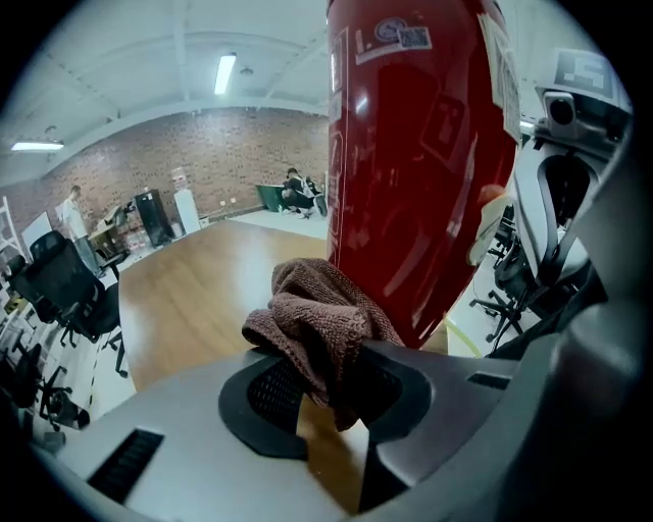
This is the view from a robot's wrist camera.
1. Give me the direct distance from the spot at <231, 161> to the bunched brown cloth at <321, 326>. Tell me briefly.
About 3.80 m apart.
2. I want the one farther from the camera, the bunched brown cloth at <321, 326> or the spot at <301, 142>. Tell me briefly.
I think the spot at <301, 142>.
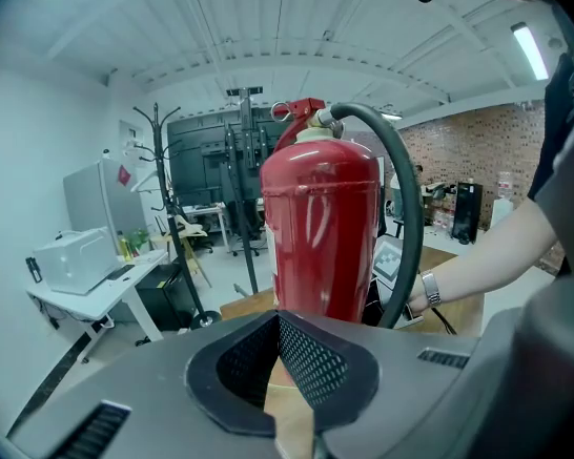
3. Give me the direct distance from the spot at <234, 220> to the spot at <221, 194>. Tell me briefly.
About 1.24 m apart.
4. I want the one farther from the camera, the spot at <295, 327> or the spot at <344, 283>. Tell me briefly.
I think the spot at <344, 283>.
